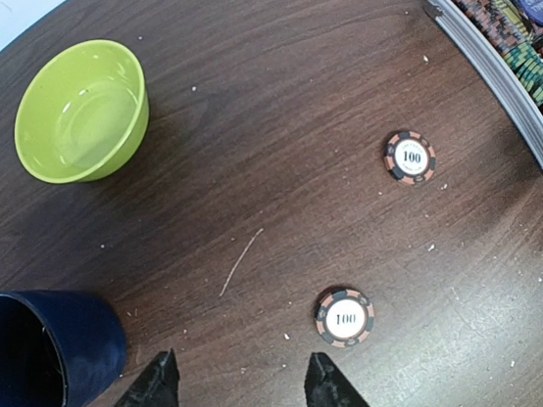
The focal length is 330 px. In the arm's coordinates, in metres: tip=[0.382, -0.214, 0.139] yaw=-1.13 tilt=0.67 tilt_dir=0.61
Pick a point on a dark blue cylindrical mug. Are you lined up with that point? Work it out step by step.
Dark blue cylindrical mug: pixel (47, 350)
Going straight down, the gripper lands at: (266, 318)
Error right in the image ≈ -0.174 m
Error up in the image ≈ -0.040 m
Image right, in the arm's axes = (cos(yaw), sin(yaw)) = (cos(-1.13), sin(-1.13)) = (0.427, -0.904)
Image up, in the arm's axes = (-sin(yaw), cos(yaw)) = (0.904, 0.427)
Move = error right * image right + error up * image up = -0.174 * (0.427, -0.904) + (-0.040) * (0.904, 0.427) = (-0.110, 0.140) m
New position = tip + move = (0.382, -0.214) + (-0.110, 0.140) = (0.272, -0.074) m
Distance to move = sqrt((-0.110)^2 + 0.140^2) = 0.178 m
Lined up (within 0.02 m)? 0.178 >= 0.02, so no
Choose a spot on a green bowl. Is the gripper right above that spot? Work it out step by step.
Green bowl: pixel (82, 117)
Going straight down, the gripper lands at: (266, 318)
Error right in the image ≈ -0.148 m
Error up in the image ≈ 0.154 m
Image right, in the arm's axes = (cos(yaw), sin(yaw)) = (cos(-1.13), sin(-1.13)) = (0.427, -0.904)
Image up, in the arm's axes = (-sin(yaw), cos(yaw)) = (0.904, 0.427)
Move = error right * image right + error up * image up = -0.148 * (0.427, -0.904) + 0.154 * (0.904, 0.427) = (0.076, 0.200) m
New position = tip + move = (0.382, -0.214) + (0.076, 0.200) = (0.458, -0.014) m
Distance to move = sqrt(0.076^2 + 0.200^2) = 0.214 m
Lined up (within 0.02 m)? 0.214 >= 0.02, so no
